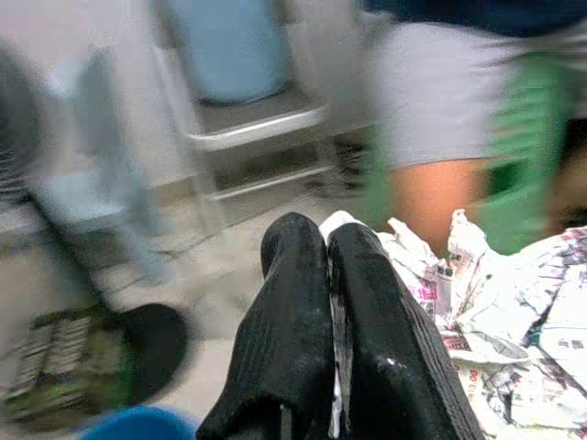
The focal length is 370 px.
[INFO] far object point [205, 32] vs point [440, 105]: Point [205, 32].
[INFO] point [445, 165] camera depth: 20.4 inches.
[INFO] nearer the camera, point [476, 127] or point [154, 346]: Point [476, 127].
